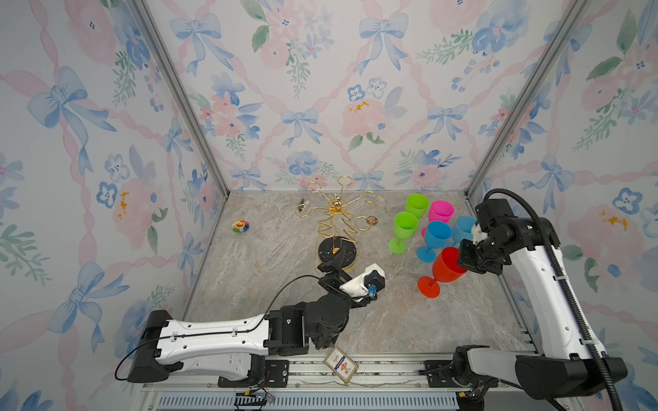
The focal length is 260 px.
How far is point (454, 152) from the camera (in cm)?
110.0
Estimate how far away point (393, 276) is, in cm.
96.1
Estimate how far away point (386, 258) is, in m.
1.015
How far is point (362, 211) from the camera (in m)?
1.164
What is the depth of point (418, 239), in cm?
106.9
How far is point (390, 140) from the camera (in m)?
1.061
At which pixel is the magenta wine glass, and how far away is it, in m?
(439, 210), 1.002 m
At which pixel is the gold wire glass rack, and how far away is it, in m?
(342, 230), 0.869 m
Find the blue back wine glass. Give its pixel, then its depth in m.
(438, 235), 0.886 m
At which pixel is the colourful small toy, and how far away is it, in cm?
(241, 225), 108.6 cm
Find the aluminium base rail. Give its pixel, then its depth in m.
(401, 375), 0.769 m
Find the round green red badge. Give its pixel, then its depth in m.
(373, 221), 1.122 m
